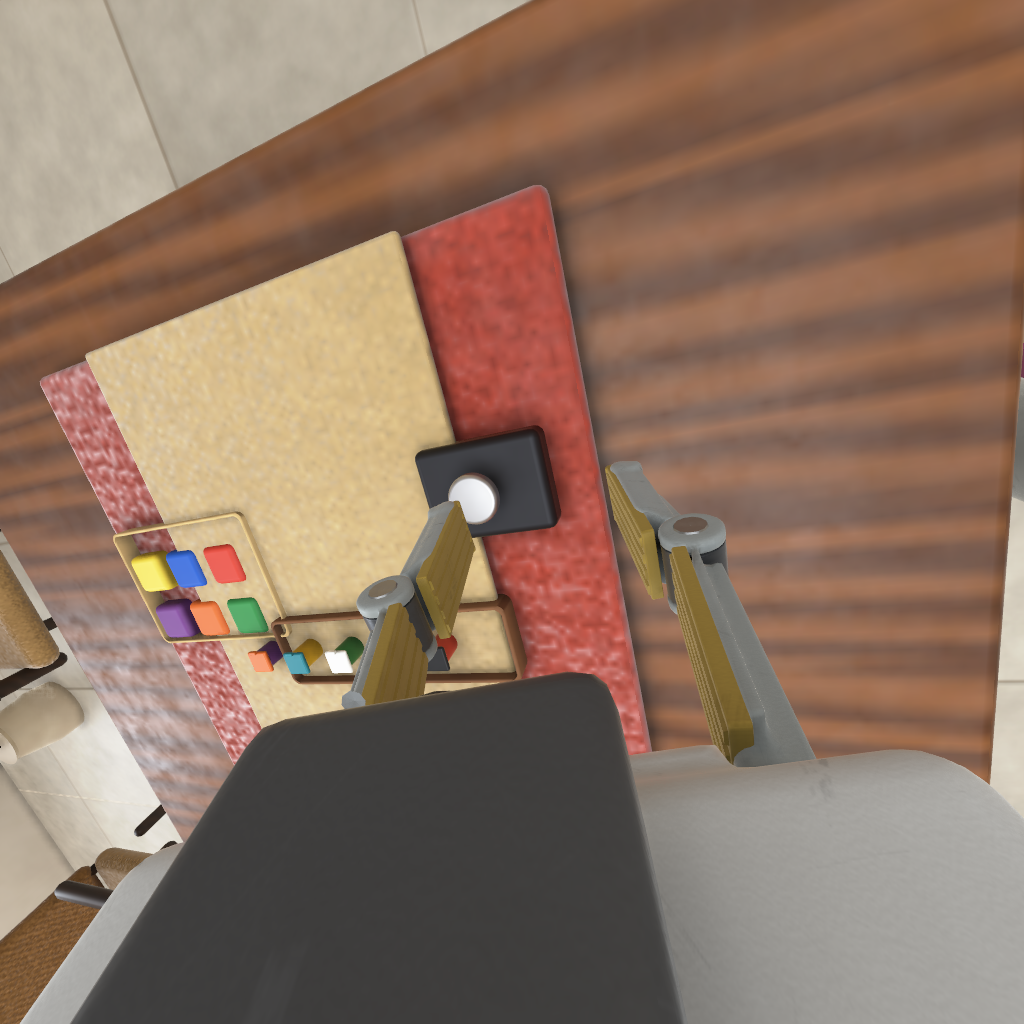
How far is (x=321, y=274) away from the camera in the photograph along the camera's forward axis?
38.8 cm

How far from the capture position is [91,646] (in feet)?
2.452

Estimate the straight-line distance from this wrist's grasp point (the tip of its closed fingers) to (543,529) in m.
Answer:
0.254

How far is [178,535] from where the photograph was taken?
1.787ft

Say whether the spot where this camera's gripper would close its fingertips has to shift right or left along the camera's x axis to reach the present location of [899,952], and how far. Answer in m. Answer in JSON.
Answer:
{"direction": "right", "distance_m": 0.018}

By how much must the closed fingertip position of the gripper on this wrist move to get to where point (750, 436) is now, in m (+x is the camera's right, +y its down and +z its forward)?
(0.187, -0.069, 0.202)

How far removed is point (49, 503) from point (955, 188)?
1037mm

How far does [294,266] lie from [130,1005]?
52.0 cm

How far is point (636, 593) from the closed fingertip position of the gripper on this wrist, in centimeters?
30.8

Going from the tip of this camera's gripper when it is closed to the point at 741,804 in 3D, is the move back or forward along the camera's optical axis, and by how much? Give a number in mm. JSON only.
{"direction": "back", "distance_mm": 129}

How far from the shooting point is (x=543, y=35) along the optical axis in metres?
0.324

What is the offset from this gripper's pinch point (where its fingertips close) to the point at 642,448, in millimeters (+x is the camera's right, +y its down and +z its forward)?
(106, -63, 229)

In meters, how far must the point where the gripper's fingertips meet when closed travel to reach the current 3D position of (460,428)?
0.262

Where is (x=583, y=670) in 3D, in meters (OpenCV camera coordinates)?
(0.074, 0.163, 0.467)

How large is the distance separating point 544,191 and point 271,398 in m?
0.308

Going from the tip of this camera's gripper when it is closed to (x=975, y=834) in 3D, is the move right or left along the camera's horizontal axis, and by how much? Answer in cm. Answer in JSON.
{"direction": "right", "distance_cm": 2.8}

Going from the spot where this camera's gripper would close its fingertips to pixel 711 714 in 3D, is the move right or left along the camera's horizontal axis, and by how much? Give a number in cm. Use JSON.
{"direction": "right", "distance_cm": 2.7}

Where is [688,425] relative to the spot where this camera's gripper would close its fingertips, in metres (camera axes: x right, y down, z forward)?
(0.140, -0.080, 0.212)

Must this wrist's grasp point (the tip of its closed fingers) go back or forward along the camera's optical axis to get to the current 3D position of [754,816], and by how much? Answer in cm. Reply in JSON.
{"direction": "back", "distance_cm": 13.1}

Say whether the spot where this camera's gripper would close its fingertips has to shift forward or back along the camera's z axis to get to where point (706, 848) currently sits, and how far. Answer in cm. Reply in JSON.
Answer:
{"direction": "back", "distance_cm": 13.2}
